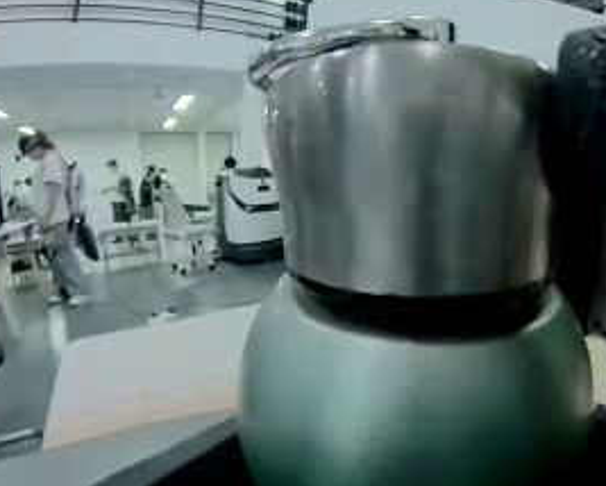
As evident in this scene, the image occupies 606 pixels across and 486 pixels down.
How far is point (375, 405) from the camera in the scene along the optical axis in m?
0.129

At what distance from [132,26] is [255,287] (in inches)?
133.13

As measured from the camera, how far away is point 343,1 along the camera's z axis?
372.0 centimetres

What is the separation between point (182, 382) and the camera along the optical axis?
17.14 inches

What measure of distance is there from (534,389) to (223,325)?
21.42 inches

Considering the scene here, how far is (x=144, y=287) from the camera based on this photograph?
11.490ft

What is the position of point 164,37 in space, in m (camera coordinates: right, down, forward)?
(-1.786, -2.426, 3.880)

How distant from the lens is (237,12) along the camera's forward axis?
14.244ft

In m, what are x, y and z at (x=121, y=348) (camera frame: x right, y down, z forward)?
(-0.290, 0.161, 0.530)

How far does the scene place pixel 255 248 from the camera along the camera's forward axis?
12.816 feet

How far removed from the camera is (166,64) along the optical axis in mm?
3955

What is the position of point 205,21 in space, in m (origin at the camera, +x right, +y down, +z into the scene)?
(-1.414, -2.850, 4.179)

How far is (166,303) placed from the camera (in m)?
3.046

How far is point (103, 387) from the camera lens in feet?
1.395
